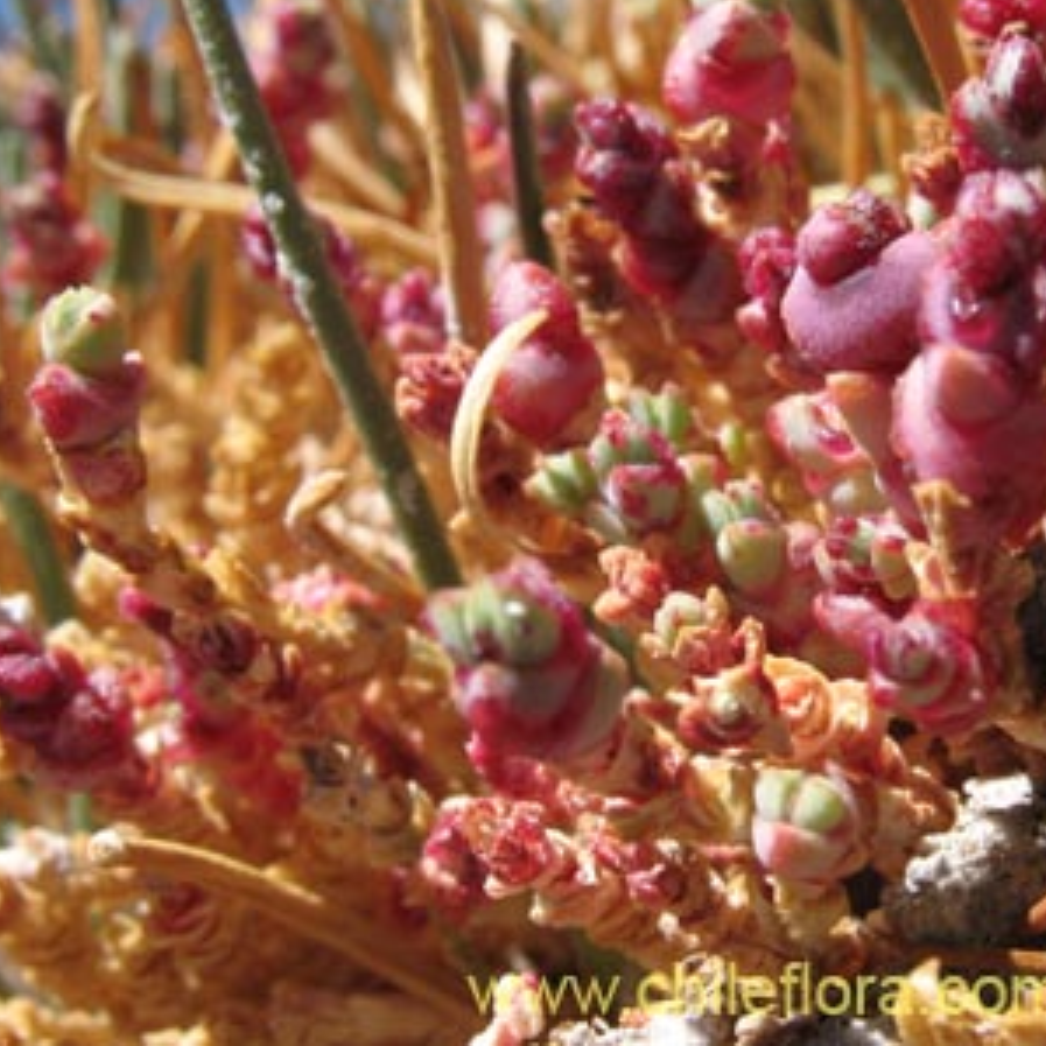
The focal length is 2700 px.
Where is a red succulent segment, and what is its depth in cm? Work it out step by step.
Position in the image: (655, 215)
Edges: (592, 103), (715, 320)
Span in the image = √((715 − 592)² + (320 − 103)²) = 249 px
Real span ≈ 1.2 cm
Depth = focal length × real span ÷ span in the image = 2700 × 1.2 ÷ 249 = 13.0 cm
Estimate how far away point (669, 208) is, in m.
0.125
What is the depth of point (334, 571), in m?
0.137
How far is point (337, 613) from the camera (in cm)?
13.0
